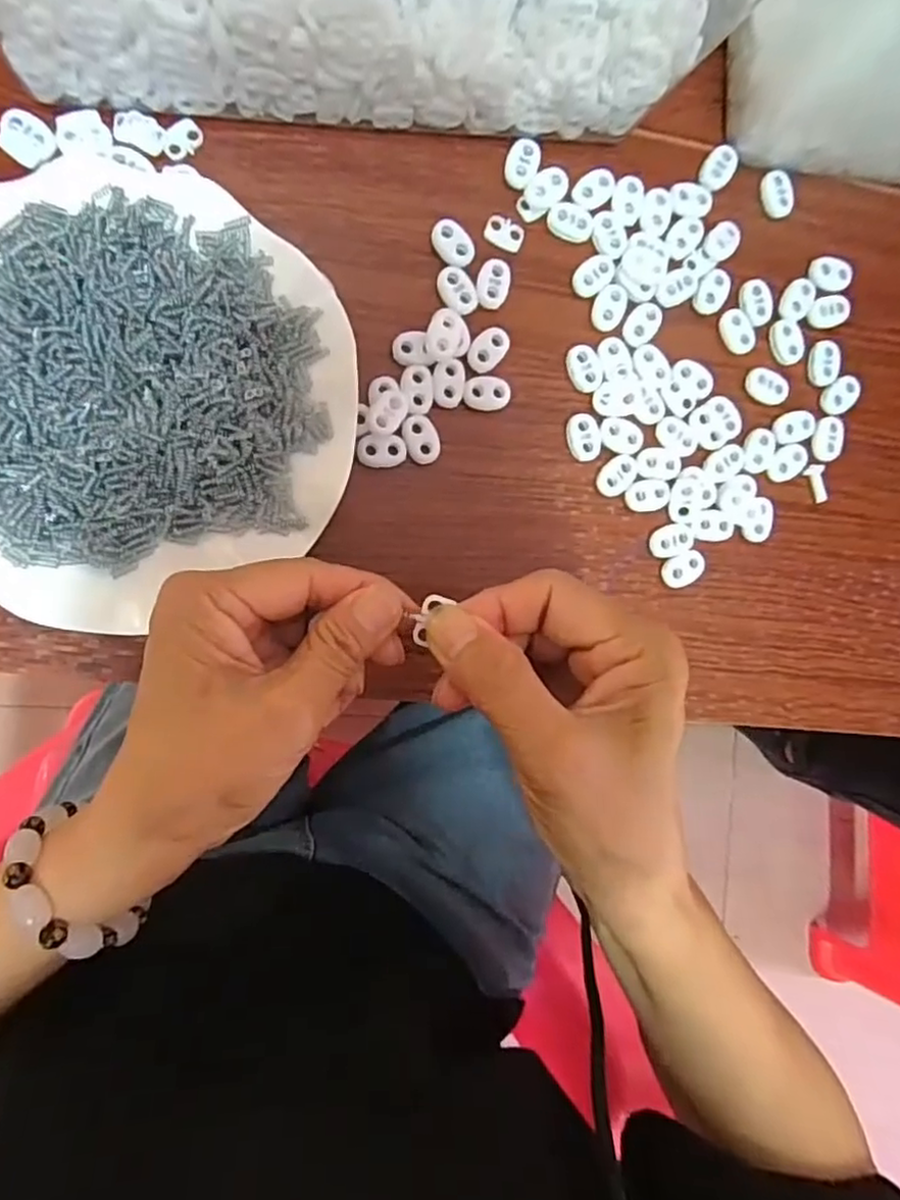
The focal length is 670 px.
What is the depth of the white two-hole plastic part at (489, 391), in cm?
31.7
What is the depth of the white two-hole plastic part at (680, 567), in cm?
33.5
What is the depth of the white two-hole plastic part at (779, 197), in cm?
34.2
